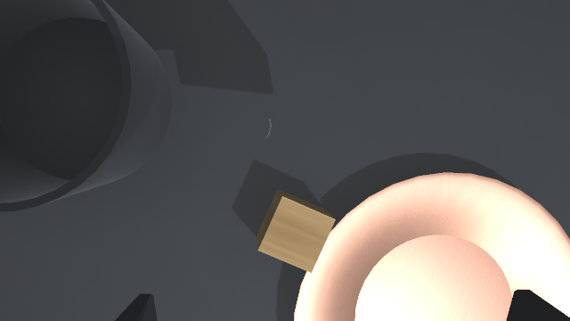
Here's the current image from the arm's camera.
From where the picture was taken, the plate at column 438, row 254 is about 23.2 centimetres away.
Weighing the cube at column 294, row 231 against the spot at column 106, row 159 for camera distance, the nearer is the spot at column 106, row 159.
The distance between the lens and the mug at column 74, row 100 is 20.8 centimetres.
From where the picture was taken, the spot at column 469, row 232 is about 23.0 centimetres away.
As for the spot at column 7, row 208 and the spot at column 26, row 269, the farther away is the spot at column 26, row 269.
